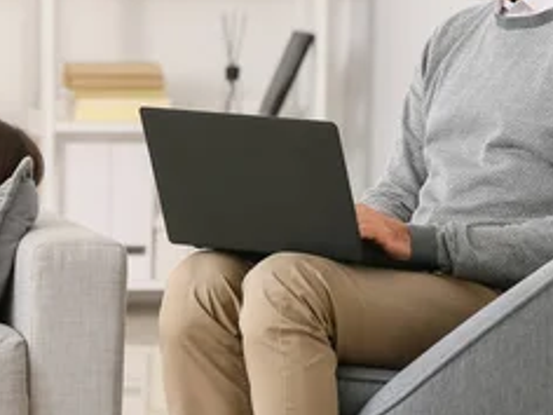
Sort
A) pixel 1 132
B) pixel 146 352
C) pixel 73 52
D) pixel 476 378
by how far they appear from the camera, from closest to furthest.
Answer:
pixel 476 378, pixel 1 132, pixel 146 352, pixel 73 52

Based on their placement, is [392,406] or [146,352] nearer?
[392,406]

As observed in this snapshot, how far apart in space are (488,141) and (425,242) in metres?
0.21

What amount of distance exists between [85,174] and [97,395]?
5170mm

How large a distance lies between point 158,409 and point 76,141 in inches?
101

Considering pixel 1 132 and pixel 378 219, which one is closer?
pixel 378 219

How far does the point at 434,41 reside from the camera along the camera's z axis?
4957 millimetres

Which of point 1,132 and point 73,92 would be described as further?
point 73,92

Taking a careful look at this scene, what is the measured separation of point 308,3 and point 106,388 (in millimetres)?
5637

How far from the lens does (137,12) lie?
10533mm

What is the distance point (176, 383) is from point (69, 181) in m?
5.66

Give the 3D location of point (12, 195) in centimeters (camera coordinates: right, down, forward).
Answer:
(-39, -2, 519)

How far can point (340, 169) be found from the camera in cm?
428

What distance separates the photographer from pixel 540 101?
14.8ft

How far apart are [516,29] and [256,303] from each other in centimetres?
63

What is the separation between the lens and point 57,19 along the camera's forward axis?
10.2 meters

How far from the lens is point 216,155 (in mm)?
4364

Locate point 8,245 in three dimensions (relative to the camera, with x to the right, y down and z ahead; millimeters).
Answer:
(-398, 56, 5164)

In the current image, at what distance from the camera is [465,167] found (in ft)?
15.3

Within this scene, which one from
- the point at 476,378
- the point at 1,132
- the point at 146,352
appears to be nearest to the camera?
the point at 476,378

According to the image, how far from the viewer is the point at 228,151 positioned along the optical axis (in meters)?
4.34

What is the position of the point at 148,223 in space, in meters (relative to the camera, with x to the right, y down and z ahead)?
(-0.37, 0.05, 10.16)

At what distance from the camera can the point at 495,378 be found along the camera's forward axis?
13.9ft
